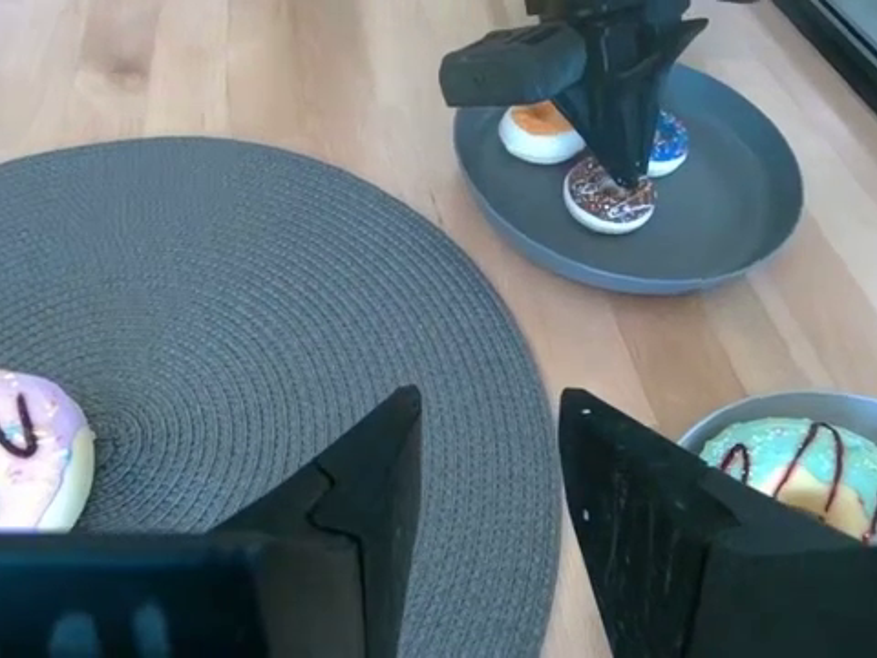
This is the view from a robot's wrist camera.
**Lateral offset direction of the grey plate @ <713, 209> relative to the TCP: left or right?**
For the grey plate @ <713, 209>, it's right.

**Could you estimate how far the grey plate @ <713, 209> is from the camera, in centimetres?**
Its depth is about 33.1 cm.

